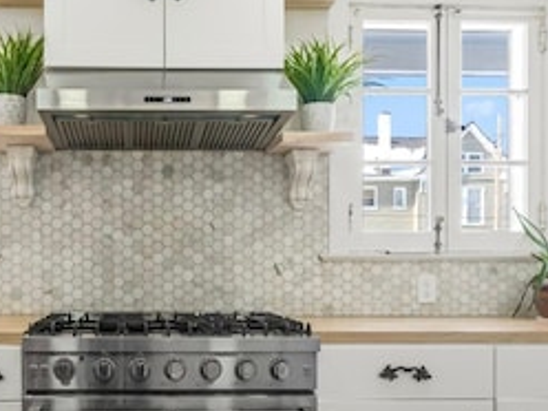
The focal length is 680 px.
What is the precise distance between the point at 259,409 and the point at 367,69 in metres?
1.63

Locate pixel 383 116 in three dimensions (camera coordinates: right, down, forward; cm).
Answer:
(44, -37, 315)

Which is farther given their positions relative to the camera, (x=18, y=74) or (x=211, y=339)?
(x=18, y=74)

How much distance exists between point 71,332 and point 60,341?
66 mm

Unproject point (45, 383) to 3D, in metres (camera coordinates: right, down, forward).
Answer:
(-0.71, 0.55, 2.00)

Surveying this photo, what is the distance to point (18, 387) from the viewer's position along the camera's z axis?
2.03 metres

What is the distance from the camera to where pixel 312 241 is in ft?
9.81

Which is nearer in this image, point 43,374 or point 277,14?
point 43,374

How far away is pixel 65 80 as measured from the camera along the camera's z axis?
2.45 metres

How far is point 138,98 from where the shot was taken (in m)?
2.30

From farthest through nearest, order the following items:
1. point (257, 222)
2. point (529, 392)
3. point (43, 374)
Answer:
point (257, 222)
point (529, 392)
point (43, 374)

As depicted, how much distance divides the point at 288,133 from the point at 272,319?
72cm

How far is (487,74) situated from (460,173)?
0.46 metres

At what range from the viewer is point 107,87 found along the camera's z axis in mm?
2469

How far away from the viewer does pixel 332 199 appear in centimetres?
303

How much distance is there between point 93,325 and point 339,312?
1.17m

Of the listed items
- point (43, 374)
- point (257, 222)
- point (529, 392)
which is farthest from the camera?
point (257, 222)

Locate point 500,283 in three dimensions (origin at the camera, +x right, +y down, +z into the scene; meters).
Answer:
(0.94, 0.35, 3.15)

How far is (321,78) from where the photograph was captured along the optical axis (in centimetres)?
280

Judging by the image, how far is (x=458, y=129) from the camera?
3204 mm

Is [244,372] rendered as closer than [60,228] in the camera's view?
Yes

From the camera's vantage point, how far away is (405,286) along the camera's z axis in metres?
3.05

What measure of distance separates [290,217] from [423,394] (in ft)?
3.14
